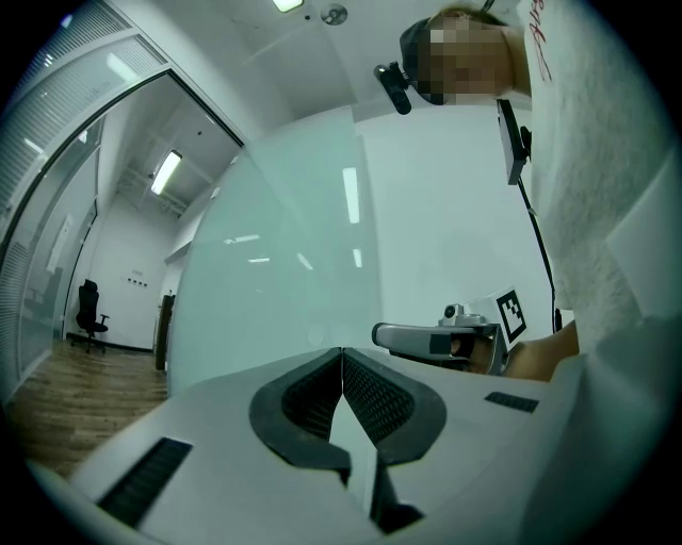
Operator: Compute the depth of pixel x=195, y=276 in camera coordinates. (Unit: inches) Reply in plain English.
Robot: The estimated depth of pixel x=195, y=276 from the camera is 25.6 inches.
Operator: How far does the camera sit from pixel x=221, y=198 in inches? Reply in plain English.
Robot: The camera sees pixel x=221, y=198 at a depth of 31.5 inches.
Operator: Distance from pixel x=195, y=276 to pixel x=221, y=198 in inches? Reply in plain English.
Robot: A string stretched from pixel x=221, y=198 to pixel x=195, y=276 would measure 19.4 inches.
